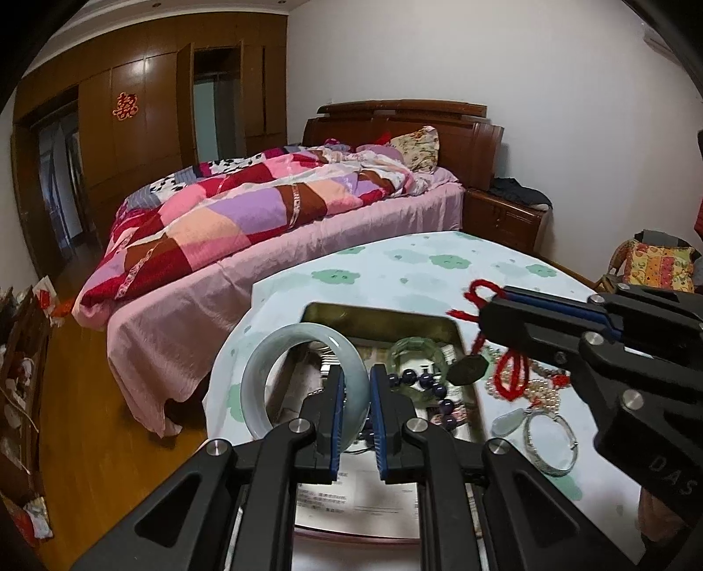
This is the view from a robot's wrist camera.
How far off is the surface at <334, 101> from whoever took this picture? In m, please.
Around 2.341 metres.
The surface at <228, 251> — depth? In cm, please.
Around 75.6 centimetres.
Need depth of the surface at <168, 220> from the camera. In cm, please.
Around 80.4 centimetres.
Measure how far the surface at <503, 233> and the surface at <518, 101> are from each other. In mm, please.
Around 1024 millimetres.
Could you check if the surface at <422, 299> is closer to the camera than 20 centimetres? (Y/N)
N.
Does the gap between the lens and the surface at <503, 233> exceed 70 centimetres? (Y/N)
Y.
